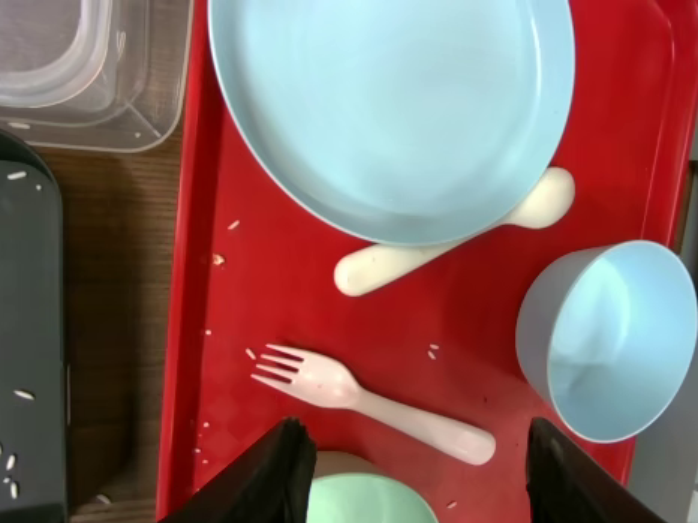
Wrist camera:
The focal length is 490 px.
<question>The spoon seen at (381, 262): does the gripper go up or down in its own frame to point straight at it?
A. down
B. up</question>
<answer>A. down</answer>
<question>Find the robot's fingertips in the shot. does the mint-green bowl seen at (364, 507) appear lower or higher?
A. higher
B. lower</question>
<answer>B. lower</answer>
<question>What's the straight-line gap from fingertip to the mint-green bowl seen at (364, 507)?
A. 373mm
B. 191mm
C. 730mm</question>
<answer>B. 191mm</answer>
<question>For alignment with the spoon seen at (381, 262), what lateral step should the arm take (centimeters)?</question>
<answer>left: 1.9cm</answer>
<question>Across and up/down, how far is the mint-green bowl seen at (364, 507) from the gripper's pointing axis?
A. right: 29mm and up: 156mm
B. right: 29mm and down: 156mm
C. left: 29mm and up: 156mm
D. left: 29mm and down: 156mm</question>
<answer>D. left: 29mm and down: 156mm</answer>
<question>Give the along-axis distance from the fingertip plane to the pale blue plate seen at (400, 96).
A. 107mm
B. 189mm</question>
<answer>B. 189mm</answer>
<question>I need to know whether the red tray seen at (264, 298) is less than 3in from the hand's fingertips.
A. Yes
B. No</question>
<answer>B. No</answer>
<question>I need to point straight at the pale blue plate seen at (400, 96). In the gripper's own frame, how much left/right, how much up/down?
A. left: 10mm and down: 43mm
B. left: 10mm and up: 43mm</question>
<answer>B. left: 10mm and up: 43mm</answer>
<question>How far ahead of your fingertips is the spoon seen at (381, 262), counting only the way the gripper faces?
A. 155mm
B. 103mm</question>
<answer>A. 155mm</answer>
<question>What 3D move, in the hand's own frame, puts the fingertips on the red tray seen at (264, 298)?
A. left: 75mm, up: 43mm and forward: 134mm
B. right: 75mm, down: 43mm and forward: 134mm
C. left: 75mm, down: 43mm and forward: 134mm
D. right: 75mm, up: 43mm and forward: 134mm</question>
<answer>C. left: 75mm, down: 43mm and forward: 134mm</answer>
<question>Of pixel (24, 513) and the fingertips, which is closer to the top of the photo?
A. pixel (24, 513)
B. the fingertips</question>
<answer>B. the fingertips</answer>
